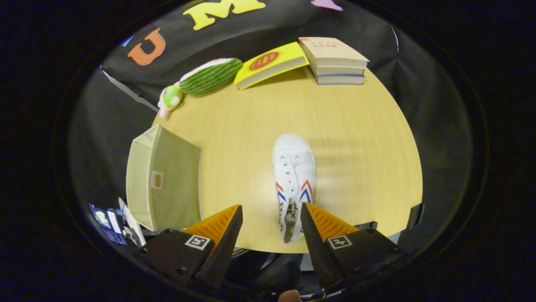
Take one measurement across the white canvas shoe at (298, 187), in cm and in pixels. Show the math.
True size: about 7.1 cm
Edges: (276, 190), (315, 186)
Apparent size = sqrt((315 - 276)^2 + (190 - 186)^2) = 39 px
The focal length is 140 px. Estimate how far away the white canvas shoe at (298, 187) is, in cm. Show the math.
Depth = focal length * true size / apparent size = 140 * 7.1 / 39 = 25.5 cm
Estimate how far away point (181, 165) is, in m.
0.295
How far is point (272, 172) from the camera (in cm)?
29.9
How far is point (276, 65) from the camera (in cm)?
32.9
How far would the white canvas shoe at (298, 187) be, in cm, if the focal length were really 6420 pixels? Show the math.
Depth = focal length * true size / apparent size = 6420 * 7.1 / 39 = 1168.8 cm
